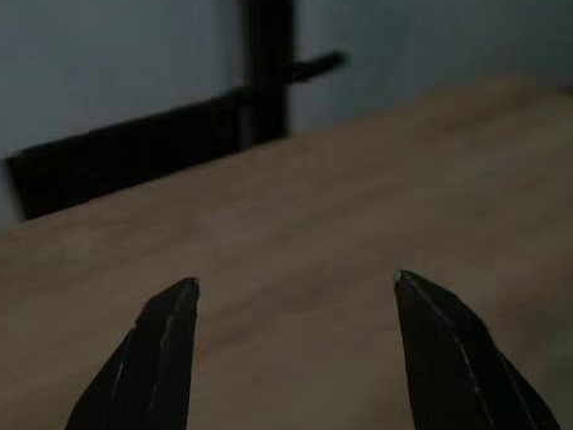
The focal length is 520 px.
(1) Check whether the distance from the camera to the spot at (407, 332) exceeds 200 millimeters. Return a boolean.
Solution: false
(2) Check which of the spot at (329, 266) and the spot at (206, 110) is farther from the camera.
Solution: the spot at (206, 110)
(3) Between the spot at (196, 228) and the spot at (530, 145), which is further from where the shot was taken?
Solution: the spot at (530, 145)
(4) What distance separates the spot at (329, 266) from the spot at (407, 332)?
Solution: ~196 millimeters
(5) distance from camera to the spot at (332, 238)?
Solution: ~317 millimeters
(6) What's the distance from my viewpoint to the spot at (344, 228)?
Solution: ~325 millimeters
